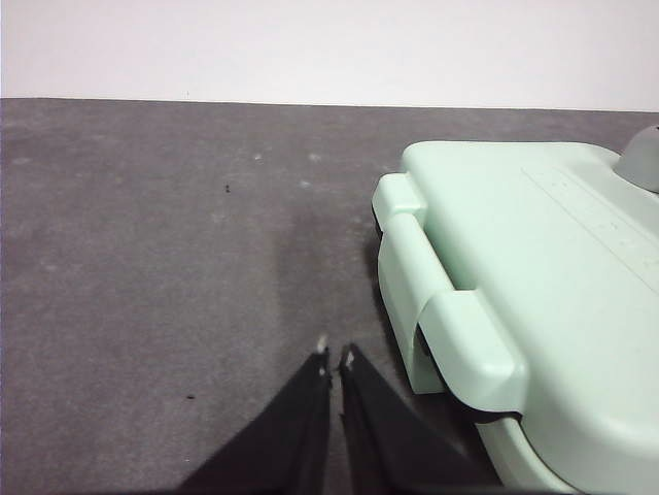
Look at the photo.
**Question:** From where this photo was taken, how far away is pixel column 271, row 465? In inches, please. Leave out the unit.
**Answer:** 2.8

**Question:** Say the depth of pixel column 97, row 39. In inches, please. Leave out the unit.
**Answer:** 23.6

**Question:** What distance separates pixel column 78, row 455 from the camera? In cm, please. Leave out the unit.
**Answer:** 21.7

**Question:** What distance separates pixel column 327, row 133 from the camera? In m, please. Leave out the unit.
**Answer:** 0.597

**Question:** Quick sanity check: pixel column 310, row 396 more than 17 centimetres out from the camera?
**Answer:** no

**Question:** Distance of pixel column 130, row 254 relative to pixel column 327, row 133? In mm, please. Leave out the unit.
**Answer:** 323

